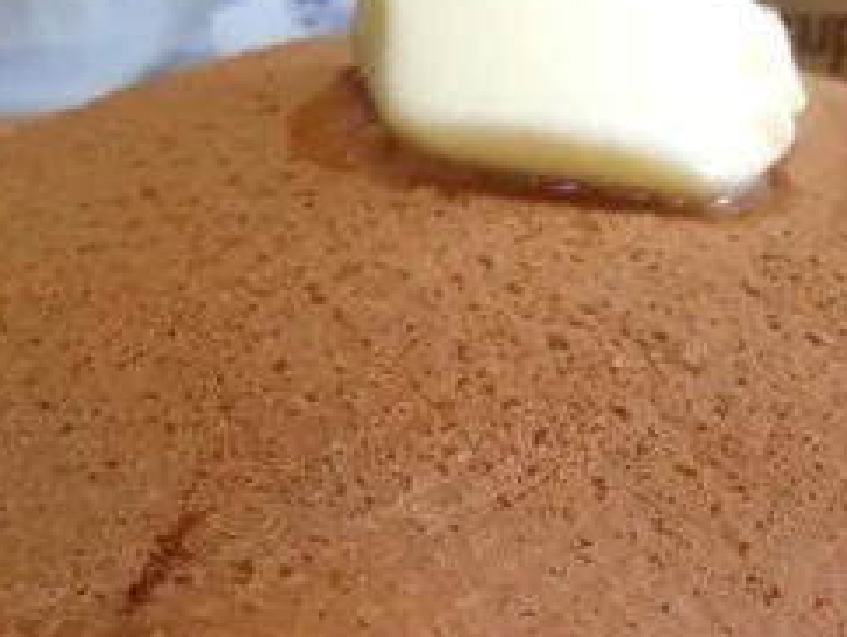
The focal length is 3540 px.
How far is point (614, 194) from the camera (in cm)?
34.9
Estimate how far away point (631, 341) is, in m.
0.336
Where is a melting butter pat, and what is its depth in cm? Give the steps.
Pixel: (575, 54)
Endpoints: (358, 1), (799, 106)
Size in the image = √((799 - 358)² + (106 - 1)²) = 453 px
Real size ≈ 4.5 cm
Depth = focal length · real size / size in the image = 3540 · 4.5 / 453 = 35.2 cm
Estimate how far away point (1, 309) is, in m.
0.346
